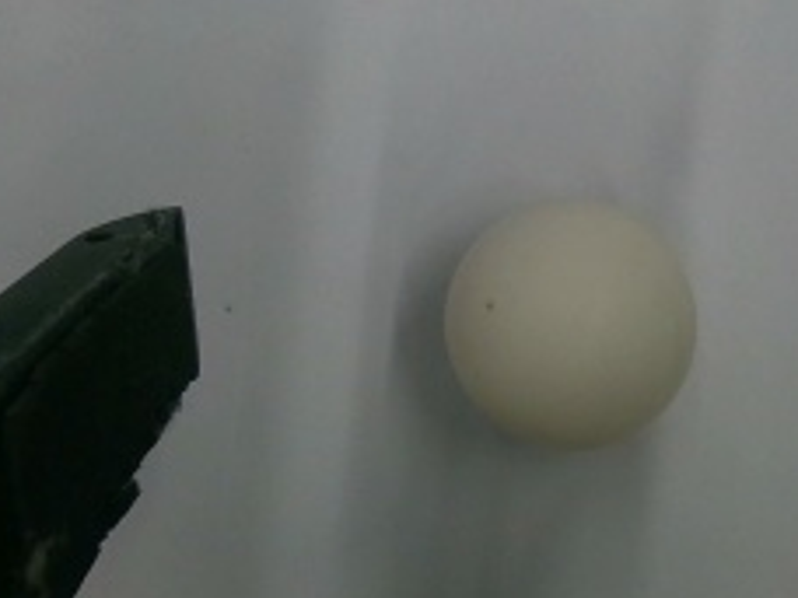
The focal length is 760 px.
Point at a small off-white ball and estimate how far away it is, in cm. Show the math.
Pixel: (568, 323)
Endpoints: (446, 325), (694, 325)
Span in pixels = 694 − 446 = 248 px
Physical span ≈ 3.8 cm
Depth = focal length × physical span / span in pixels = 760 × 3.8 / 248 = 11.6 cm
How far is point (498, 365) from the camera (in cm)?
11.2
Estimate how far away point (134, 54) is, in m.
0.149
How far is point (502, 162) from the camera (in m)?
0.147
